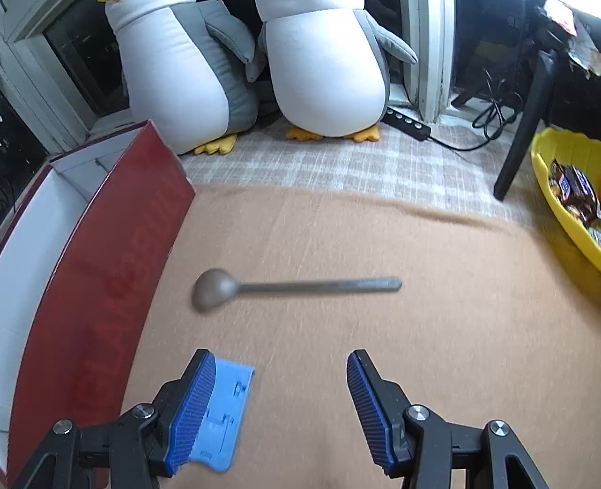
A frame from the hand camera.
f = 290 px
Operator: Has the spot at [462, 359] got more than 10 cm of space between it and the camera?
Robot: Yep.
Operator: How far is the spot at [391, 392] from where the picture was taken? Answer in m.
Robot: About 0.082 m.
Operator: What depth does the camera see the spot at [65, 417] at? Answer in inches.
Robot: About 4.8 in.
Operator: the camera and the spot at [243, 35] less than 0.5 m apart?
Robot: Yep.
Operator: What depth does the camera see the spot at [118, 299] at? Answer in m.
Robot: About 0.192 m.
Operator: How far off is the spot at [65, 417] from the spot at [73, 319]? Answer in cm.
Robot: About 7.3 cm.
